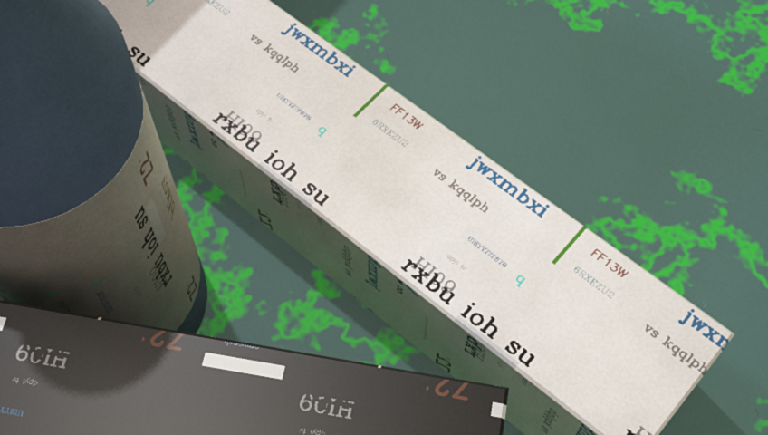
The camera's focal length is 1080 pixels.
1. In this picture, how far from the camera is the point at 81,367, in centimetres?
About 22.3 cm
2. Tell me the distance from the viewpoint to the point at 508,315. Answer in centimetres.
About 27.3 cm
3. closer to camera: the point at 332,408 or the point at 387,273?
The point at 332,408
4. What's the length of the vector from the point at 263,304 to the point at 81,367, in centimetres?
About 9.7 cm
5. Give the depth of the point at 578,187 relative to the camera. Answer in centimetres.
About 33.5 cm
